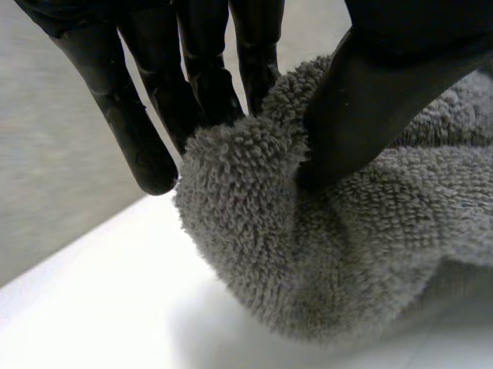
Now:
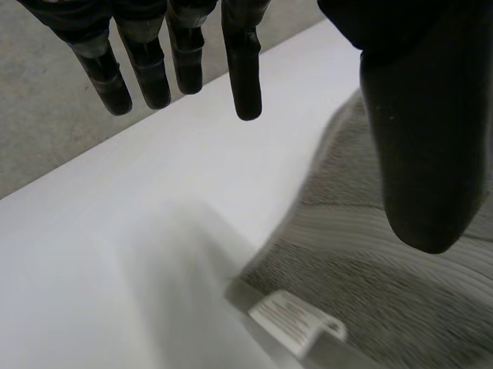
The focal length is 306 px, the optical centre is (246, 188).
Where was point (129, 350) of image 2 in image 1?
out of view
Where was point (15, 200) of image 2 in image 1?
out of view
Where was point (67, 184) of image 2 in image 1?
out of view
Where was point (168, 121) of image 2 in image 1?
[95, 244]
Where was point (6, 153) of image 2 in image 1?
out of view
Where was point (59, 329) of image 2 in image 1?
out of view
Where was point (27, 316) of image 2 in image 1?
out of view
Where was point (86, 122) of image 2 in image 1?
[3, 254]
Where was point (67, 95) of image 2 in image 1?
out of view
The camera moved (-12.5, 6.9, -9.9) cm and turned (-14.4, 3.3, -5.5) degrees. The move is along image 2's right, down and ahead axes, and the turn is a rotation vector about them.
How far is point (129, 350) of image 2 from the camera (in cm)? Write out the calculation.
Same point in image 1: out of view, so can't triangulate
Estimated depth ≈ 23.1 cm
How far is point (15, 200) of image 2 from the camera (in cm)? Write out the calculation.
Same point in image 1: out of view, so can't triangulate
Estimated depth ≈ 52.0 cm
